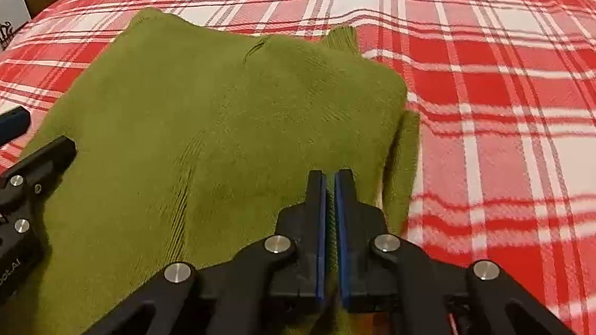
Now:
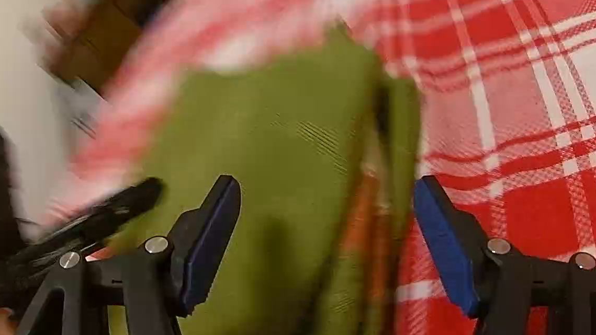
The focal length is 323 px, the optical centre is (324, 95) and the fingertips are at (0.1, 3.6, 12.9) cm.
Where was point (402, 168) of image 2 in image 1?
[399, 202]
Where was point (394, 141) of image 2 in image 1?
[396, 174]
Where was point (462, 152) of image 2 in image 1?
[450, 198]
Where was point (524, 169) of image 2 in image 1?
[507, 228]
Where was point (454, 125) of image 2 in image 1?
[444, 170]
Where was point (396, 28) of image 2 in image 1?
[396, 60]
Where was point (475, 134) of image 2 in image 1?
[463, 184]
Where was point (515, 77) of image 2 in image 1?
[505, 142]
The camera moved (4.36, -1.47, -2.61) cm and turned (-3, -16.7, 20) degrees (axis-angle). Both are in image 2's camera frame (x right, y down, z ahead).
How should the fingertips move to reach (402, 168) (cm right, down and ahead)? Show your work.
In image 1: (399, 202)
Lens distortion: small
Without the rotation = (399, 202) rotated by (3, 16.7, -20) degrees = (540, 144)
Shift in x = 540 − 402 = 138 px
Pixels from centre = 540 − 324 = 216 px
Depth = (focal length × move right − pixels from centre × move ahead) ÷ shift = (323 × 4.36 − 216 × (-2.61)) ÷ 138 = (1408.28 − (-563.76)) ÷ 138 = 1972.04 ÷ 138 = 14.3 cm
Right of the camera ≈ 3.6 cm
Down from the camera ≈ 3.3 cm
From the fingertips = (right, down, depth) − fingertips = (3.6, 3.3, 14.3) − (0.1, 3.6, 12.9) = (3.5, -0.3, 1.4) cm
Would the fingertips close on that exact spot? maybe
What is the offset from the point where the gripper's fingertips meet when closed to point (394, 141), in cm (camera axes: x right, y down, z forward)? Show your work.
In image 1: (396, 174)
Lens distortion: small
Without the rotation = (396, 174) rotated by (3, 16.7, -20) degrees = (526, 115)
Shift in x = 526 − 394 = 132 px
Pixels from centre = 526 − 324 = 202 px
Depth = (focal length × move right − pixels from centre × move ahead) ÷ shift = (323 × 4.36 − 202 × (-2.61)) ÷ 132 = (1408.28 − (-527.22)) ÷ 132 = 1935.5 ÷ 132 = 14.7 cm
Right of the camera = (x − centre x) × depth ÷ focal length = (394 − 324) × 14.7 ÷ 323 = 3.2 cm
Down from the camera = (y − centre y) × depth ÷ focal length = (141 − 95) × 14.7 ÷ 323 = 2.1 cm
From the fingertips = (right, down, depth) − fingertips = (3.2, 2.1, 14.7) − (0.1, 3.6, 12.9) = (3.1, -1.5, 1.8) cm
Would the fingertips close on that exact spot? no
